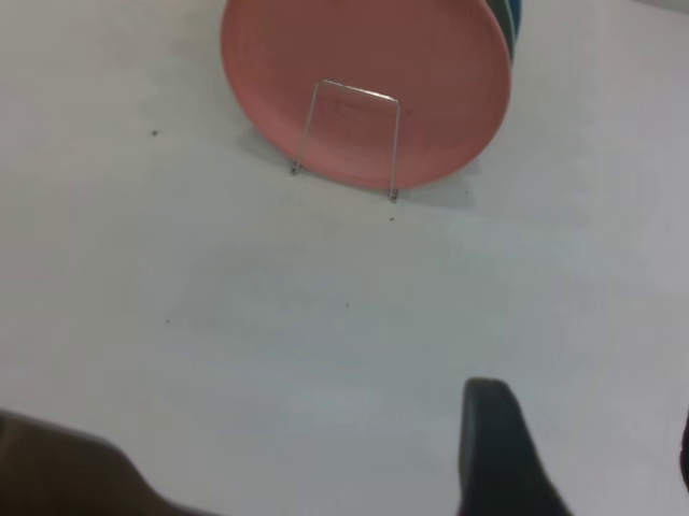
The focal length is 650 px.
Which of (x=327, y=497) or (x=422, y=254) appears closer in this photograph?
(x=327, y=497)

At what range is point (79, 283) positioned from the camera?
18.42 inches

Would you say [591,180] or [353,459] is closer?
[353,459]

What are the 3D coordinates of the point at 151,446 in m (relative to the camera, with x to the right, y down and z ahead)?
(-0.118, 0.115, 0.413)

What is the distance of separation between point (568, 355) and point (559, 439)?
0.064 m

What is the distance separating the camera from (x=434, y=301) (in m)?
0.485

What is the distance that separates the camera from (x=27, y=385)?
426mm

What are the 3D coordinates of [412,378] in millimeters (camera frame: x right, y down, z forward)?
(51, 80, 452)

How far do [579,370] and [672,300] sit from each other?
0.104 metres

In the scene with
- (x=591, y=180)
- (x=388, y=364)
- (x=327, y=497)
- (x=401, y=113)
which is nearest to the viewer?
(x=327, y=497)

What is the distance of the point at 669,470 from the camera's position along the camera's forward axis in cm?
43.5

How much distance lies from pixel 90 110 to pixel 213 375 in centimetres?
26.4

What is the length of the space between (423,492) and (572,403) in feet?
0.407

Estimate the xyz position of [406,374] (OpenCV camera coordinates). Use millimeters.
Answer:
(47, 77, 453)

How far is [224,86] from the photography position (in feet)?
1.903

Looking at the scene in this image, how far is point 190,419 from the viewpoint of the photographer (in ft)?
1.391

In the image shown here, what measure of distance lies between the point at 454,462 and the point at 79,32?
1.610ft

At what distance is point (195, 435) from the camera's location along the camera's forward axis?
0.419 meters

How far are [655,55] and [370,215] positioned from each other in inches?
14.05

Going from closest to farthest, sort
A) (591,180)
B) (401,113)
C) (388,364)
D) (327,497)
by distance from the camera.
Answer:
(327,497)
(388,364)
(401,113)
(591,180)

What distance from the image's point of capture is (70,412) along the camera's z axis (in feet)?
1.378

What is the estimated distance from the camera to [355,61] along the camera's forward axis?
484 millimetres

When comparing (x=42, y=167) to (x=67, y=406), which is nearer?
(x=67, y=406)
